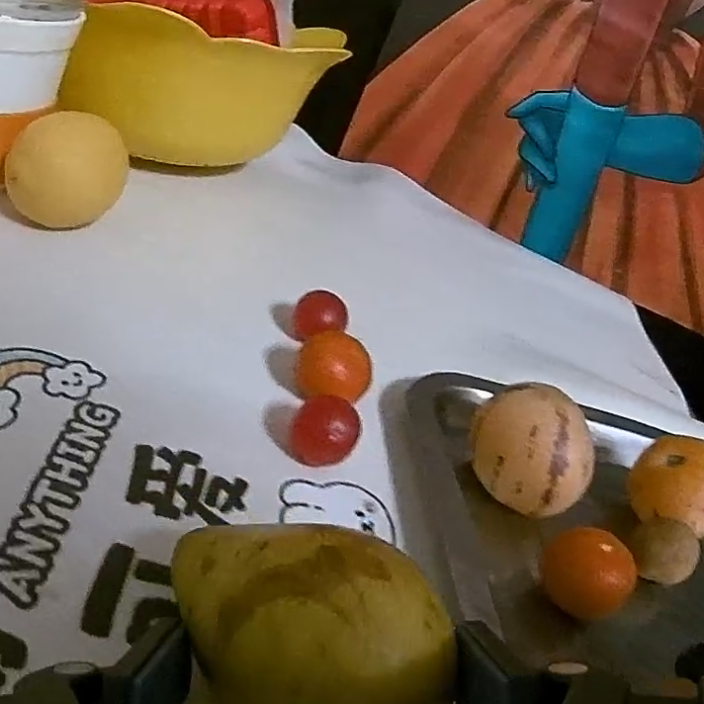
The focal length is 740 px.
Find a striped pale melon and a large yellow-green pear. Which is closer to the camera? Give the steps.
Striped pale melon: at (532, 448), depth ≈ 25.4 cm
Large yellow-green pear: at (319, 644), depth ≈ 12.8 cm
Comparison: 12.8 < 25.4
Closer: large yellow-green pear
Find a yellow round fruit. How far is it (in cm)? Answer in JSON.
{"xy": [67, 169], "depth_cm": 29.2}
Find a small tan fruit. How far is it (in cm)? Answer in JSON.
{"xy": [665, 552], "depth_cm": 25.5}
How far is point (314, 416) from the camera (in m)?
0.24
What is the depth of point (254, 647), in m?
0.13
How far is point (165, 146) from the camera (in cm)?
38.7
